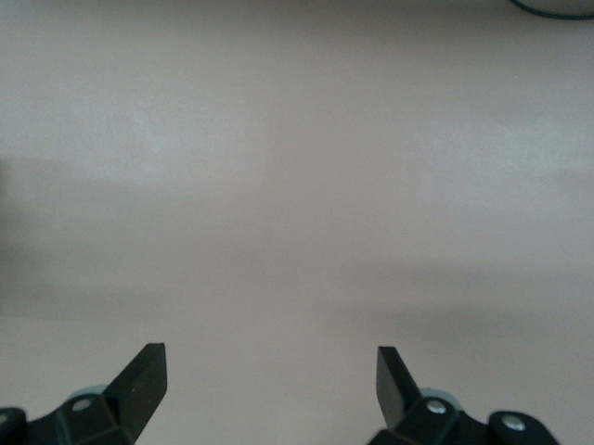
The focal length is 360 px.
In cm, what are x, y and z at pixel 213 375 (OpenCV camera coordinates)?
(-13.7, 24.4, 57.3)

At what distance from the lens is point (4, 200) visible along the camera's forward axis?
0.547m

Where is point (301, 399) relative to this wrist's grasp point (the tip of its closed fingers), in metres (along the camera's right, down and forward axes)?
(0.014, 0.223, 0.412)

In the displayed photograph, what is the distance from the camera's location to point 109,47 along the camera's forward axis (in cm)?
52.5

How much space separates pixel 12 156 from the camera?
0.540m

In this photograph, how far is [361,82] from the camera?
1.735 feet

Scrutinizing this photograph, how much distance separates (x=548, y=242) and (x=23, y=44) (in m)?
0.845

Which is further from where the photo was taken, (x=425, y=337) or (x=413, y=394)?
(x=425, y=337)

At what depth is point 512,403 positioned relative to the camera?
1.889 ft

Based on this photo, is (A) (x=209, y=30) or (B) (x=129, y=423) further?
(A) (x=209, y=30)

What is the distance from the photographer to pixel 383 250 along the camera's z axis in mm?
553

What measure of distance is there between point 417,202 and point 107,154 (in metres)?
0.475

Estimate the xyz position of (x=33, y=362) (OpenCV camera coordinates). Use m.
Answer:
(-0.426, 0.222, 0.571)

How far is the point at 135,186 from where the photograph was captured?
544 mm

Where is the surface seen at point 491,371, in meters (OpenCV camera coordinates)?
(0.308, 0.237, 0.571)

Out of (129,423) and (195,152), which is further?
(195,152)

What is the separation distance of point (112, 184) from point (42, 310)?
0.762 ft

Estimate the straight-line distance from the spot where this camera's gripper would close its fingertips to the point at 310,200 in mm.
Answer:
394

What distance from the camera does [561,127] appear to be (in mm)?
534

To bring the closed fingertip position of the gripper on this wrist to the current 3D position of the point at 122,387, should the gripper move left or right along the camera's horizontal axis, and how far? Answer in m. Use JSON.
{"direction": "left", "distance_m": 0.047}

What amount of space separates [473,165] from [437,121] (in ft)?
0.283

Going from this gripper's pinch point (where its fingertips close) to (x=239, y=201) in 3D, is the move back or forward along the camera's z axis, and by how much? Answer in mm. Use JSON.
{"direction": "forward", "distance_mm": 382}

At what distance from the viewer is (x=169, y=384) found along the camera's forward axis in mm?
574

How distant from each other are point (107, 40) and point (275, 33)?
0.248 m

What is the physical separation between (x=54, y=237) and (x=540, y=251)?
755mm

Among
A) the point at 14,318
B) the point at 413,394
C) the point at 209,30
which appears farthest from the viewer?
the point at 14,318

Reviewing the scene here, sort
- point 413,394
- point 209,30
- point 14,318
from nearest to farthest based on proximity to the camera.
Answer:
point 413,394, point 209,30, point 14,318
